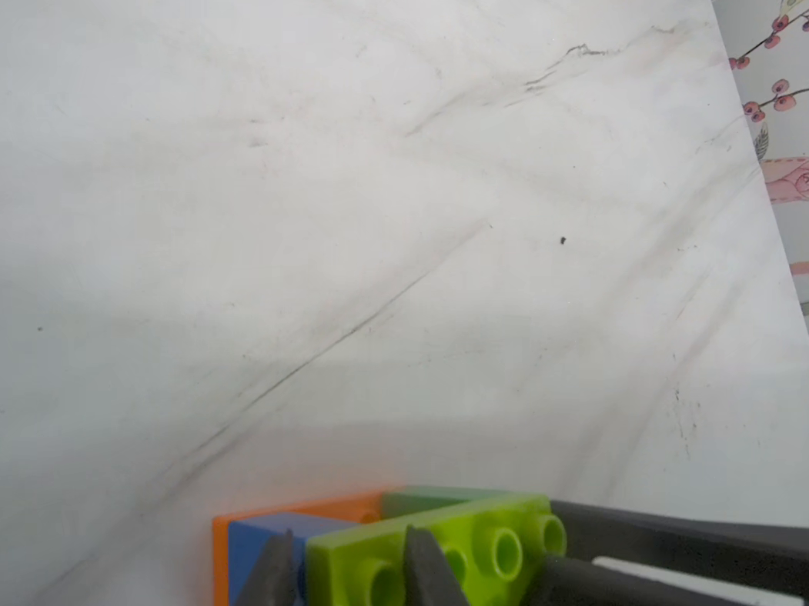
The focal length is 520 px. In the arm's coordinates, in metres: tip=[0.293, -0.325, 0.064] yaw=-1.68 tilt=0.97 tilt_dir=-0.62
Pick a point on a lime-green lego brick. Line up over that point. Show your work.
Lime-green lego brick: pixel (498, 534)
Where the gripper would land: (351, 564)
Error right in the image ≈ 0.031 m
Error up in the image ≈ 0.003 m
Image right, in the arm's axes = (cos(yaw), sin(yaw)) = (cos(-1.68), sin(-1.68)) = (-0.109, -0.994)
Image up, in the arm's axes = (-sin(yaw), cos(yaw)) = (0.994, -0.109)
Move = error right × image right + error up × image up = 0.031 × (-0.109, -0.994) + 0.003 × (0.994, -0.109) = (0.000, -0.031) m
New position = tip + move = (0.293, -0.325) + (0.000, -0.031) = (0.293, -0.356) m
Length of the move = √(0.000² + (-0.031)²) = 0.031 m
Lined up before the move (within 0.02 m)? 0.031 ≥ 0.02, so no
